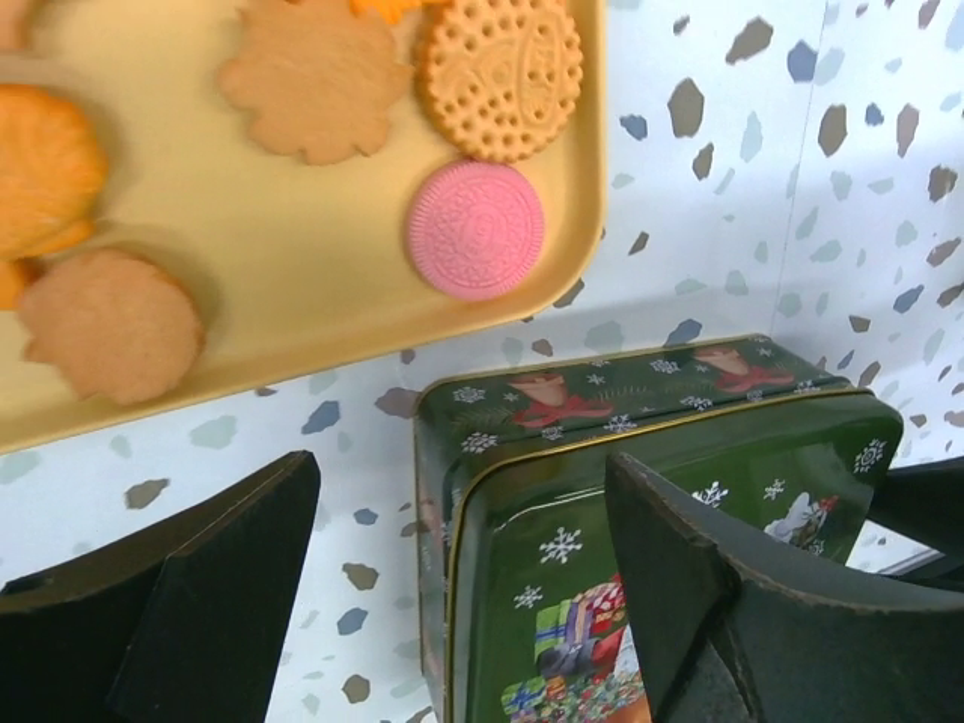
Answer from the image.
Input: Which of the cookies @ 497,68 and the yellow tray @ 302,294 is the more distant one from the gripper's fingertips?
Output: the cookies
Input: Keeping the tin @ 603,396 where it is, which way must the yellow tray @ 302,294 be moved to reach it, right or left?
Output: right
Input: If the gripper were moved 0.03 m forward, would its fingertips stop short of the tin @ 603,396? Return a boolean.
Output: true
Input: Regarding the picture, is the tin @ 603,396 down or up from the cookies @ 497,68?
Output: down
